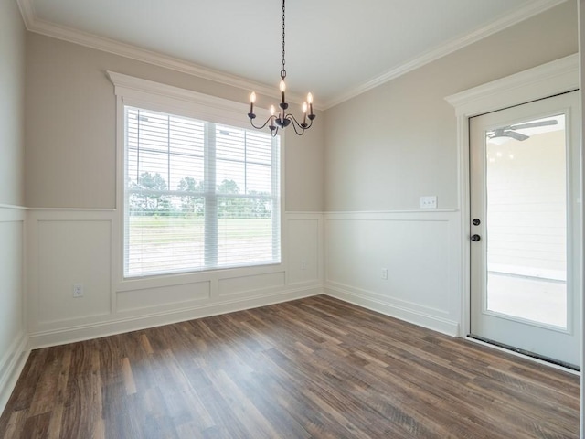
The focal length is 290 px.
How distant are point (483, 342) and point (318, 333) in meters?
1.49

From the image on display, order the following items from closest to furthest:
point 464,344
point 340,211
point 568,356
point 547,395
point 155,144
point 547,395 → point 568,356 → point 464,344 → point 155,144 → point 340,211

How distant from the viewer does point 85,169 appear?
277cm

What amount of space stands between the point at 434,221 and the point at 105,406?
3.08m

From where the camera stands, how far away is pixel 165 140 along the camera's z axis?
124 inches

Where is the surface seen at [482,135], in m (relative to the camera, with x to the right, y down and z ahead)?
(1.74, -0.77, 2.70)

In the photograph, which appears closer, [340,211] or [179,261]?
[179,261]

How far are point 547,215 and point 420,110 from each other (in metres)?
1.54

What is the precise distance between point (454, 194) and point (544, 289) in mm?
1044

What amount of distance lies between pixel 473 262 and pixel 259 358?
214cm

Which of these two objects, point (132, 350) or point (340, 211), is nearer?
point (132, 350)

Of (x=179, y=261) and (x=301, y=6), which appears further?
(x=179, y=261)

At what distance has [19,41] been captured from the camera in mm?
2332

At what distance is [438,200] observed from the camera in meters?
2.99

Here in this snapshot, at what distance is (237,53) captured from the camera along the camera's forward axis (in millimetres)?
3045

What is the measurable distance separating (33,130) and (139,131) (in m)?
0.84

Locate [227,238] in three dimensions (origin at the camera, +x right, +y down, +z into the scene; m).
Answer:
(-0.80, 0.23, 3.61)

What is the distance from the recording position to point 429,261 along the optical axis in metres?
3.09

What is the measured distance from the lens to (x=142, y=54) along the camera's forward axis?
2998 millimetres

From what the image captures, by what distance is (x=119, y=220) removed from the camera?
9.56 feet

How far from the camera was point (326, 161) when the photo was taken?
14.3ft

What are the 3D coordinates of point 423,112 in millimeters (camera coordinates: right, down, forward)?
(1389, -1137, 3115)

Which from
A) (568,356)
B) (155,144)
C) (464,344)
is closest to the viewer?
(568,356)
